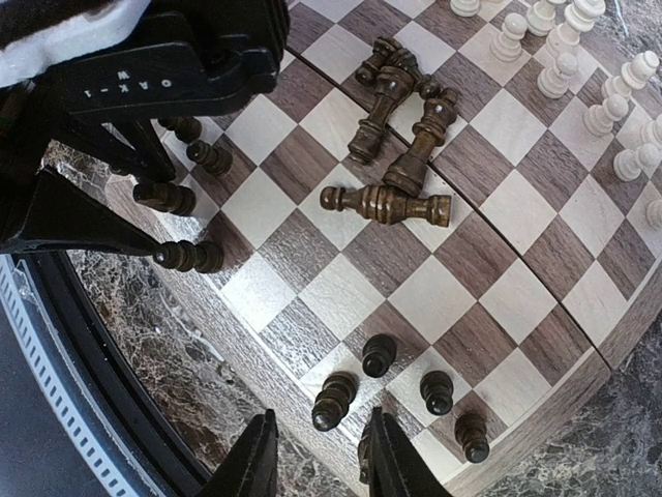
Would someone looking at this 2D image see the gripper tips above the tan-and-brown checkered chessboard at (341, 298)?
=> no
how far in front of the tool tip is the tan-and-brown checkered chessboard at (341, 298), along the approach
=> 7.7 cm
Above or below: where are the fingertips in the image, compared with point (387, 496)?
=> above
